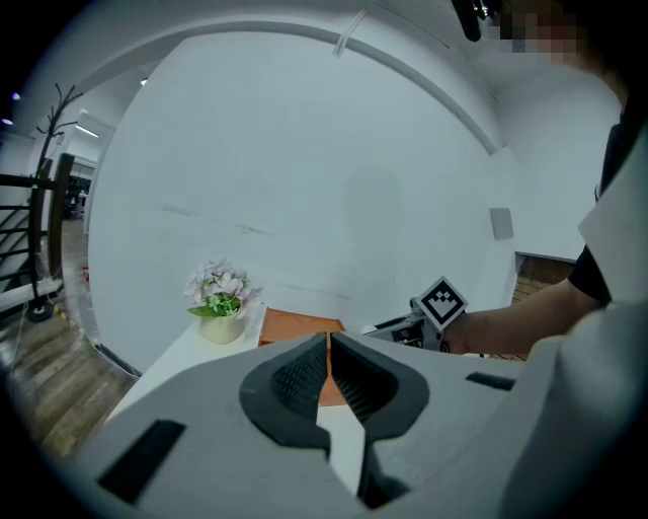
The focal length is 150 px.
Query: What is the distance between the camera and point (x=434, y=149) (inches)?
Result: about 22.2 in
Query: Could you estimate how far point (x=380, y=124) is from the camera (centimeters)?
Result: about 49.7 cm
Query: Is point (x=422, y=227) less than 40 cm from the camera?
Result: no
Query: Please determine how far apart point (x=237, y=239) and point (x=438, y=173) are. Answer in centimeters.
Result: about 91.8 cm
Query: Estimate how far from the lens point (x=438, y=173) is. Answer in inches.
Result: about 23.0 in
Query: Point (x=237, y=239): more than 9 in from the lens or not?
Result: yes
